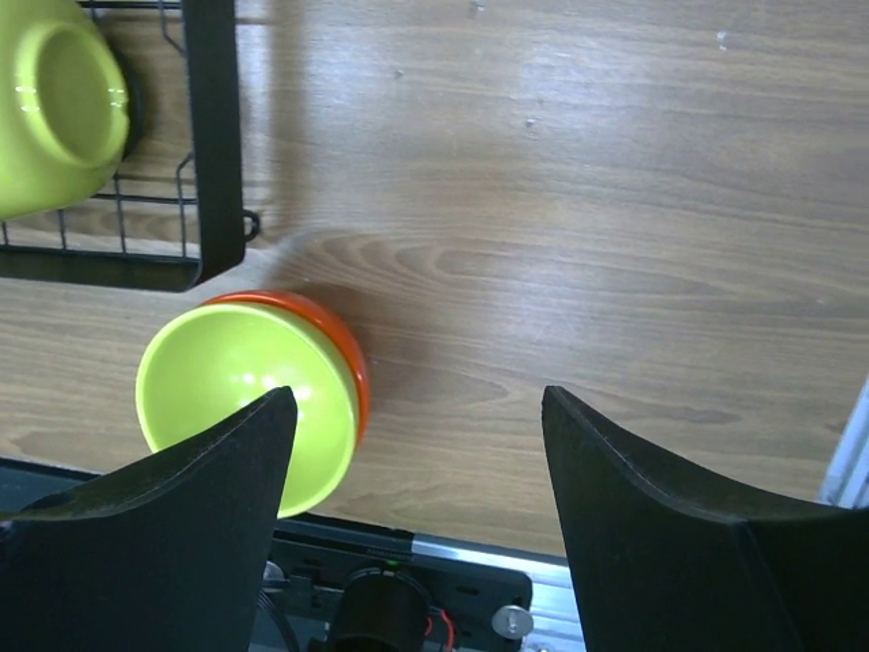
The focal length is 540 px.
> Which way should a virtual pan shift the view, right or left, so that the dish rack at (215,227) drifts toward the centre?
left
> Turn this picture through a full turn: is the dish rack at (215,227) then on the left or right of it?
left
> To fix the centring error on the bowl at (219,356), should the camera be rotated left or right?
left
